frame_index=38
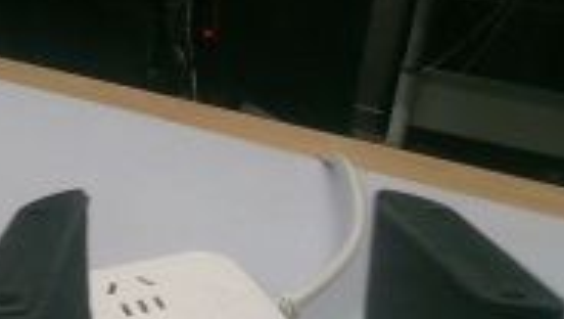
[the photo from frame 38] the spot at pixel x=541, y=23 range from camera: 2.00 m
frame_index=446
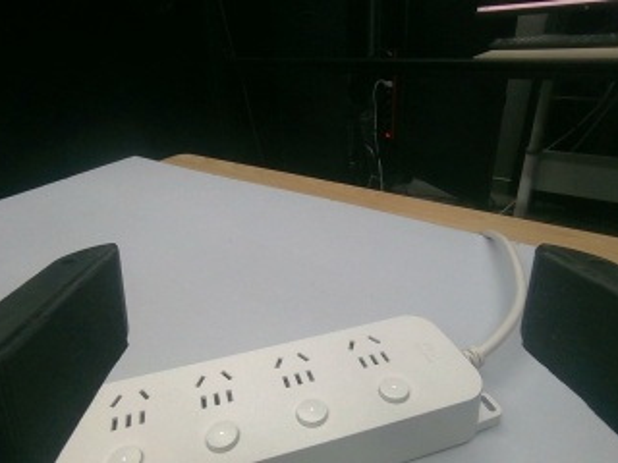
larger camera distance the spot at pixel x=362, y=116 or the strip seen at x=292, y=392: The spot at pixel x=362, y=116
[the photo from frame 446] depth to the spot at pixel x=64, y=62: 0.97 m
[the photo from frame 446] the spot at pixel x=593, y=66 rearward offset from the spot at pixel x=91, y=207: 0.44 m
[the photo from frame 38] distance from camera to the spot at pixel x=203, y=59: 2.26 m
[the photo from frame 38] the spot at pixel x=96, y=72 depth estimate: 1.75 m
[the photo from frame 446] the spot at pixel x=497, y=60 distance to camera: 1.06 m
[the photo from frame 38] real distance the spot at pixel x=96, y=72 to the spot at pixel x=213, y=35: 0.57 m
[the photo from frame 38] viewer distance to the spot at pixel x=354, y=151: 0.51 m
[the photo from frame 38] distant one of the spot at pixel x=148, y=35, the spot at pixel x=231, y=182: The spot at pixel x=148, y=35
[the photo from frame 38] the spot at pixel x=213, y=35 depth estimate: 2.23 m
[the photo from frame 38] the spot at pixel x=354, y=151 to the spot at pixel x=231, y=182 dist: 0.13 m
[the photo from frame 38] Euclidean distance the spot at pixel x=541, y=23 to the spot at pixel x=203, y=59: 0.99 m
